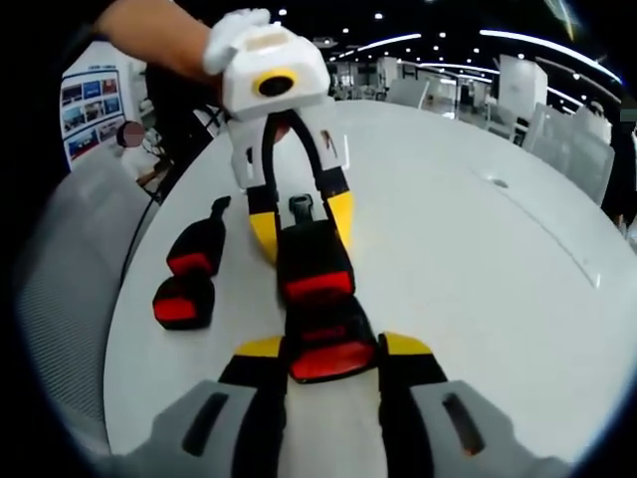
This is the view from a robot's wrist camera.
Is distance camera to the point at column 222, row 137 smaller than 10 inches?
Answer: no
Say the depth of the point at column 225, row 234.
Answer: 8.6 inches
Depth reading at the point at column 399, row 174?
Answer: 11.8 inches
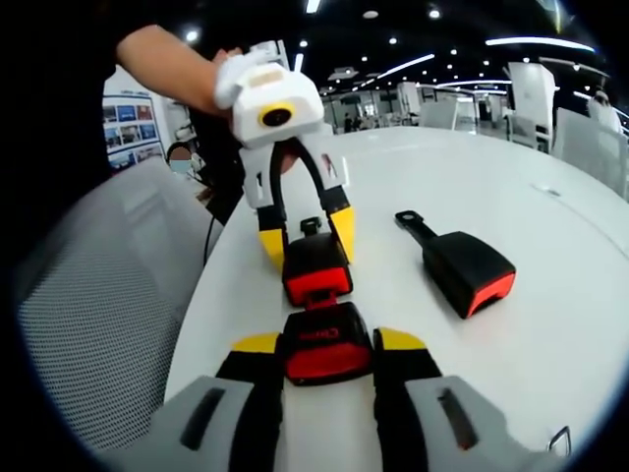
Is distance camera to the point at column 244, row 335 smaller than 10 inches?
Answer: yes
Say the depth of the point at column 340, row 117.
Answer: 225.4 inches
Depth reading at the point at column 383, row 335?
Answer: 3.9 inches
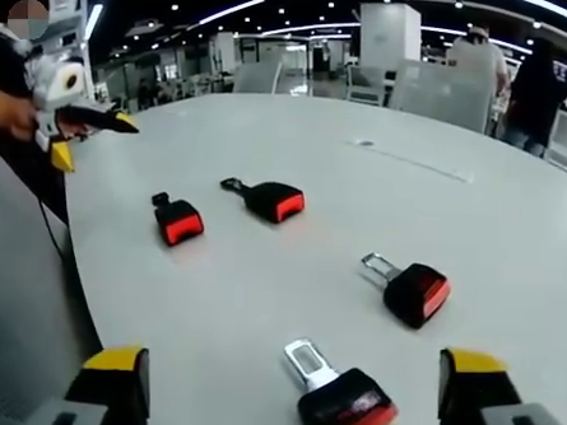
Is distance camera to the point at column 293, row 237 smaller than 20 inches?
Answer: yes
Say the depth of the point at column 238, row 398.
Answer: 5.9 inches
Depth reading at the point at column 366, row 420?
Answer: 4.3 inches
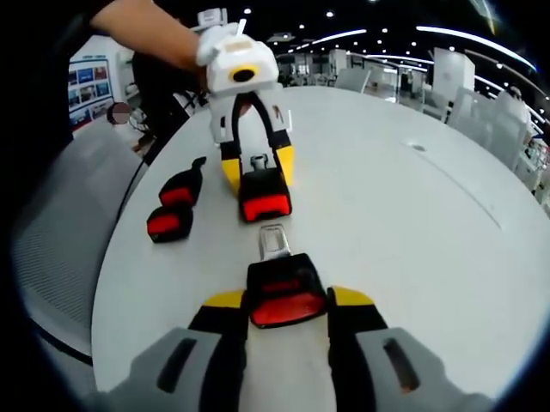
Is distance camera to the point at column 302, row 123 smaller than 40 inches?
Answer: yes
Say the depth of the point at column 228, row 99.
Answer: 6.8 inches
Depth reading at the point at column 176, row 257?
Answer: 6.3 inches
